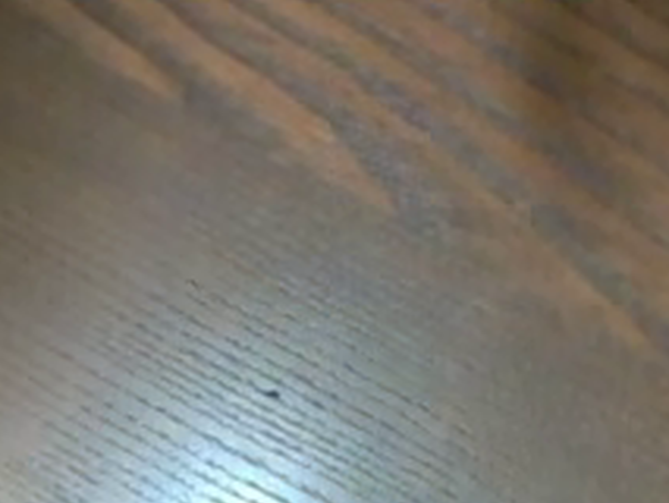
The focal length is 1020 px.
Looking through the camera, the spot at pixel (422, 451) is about 0.257 m away.
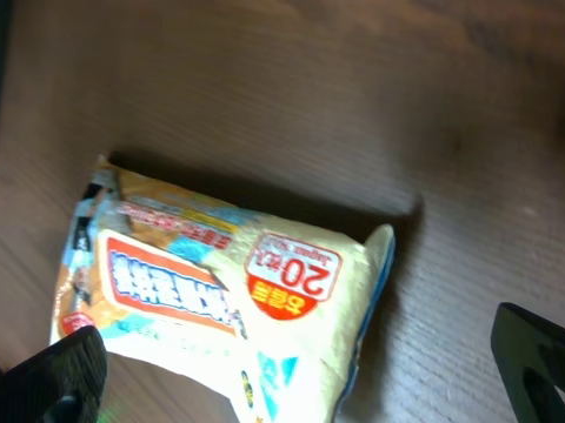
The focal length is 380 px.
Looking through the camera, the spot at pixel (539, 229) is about 0.146 m away.
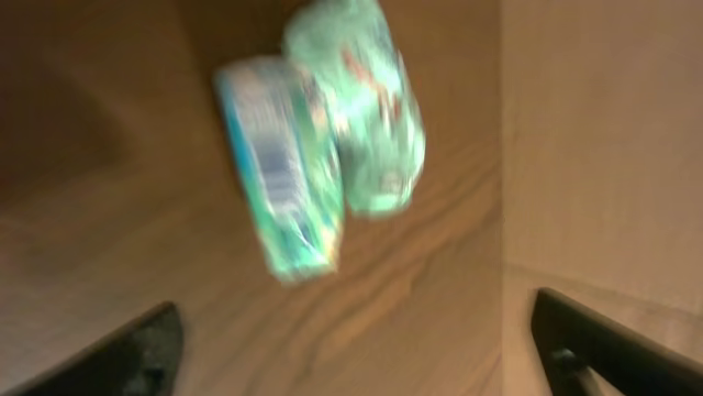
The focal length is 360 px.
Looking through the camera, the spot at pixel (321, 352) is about 0.212 m away.
